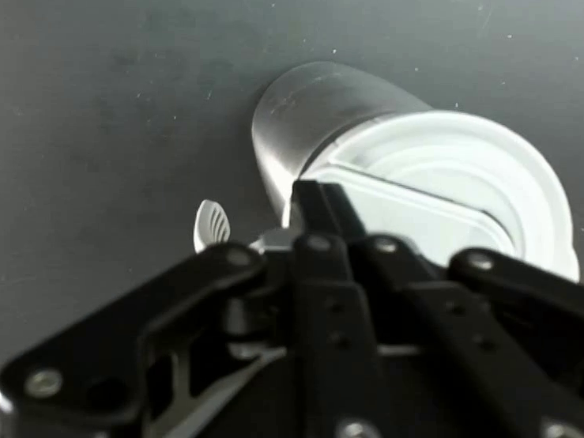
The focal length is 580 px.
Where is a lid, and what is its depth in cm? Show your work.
Position in the image: (438, 152)
Edges: (348, 130), (570, 215)
Size in pixels = √((570 - 348)² + (215 - 130)²) = 238 px
Real size ≈ 7.3 cm
Distance from the camera = focal length × real size / size in pixels = 580 × 7.3 / 238 = 17.8 cm
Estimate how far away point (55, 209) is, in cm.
43.3
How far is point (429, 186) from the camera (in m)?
0.179
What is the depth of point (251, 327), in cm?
12.3
